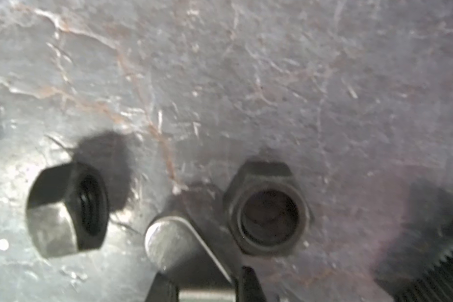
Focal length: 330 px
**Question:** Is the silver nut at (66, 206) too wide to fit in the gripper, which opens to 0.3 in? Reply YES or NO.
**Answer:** YES

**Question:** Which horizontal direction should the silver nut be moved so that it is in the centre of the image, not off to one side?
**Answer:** right

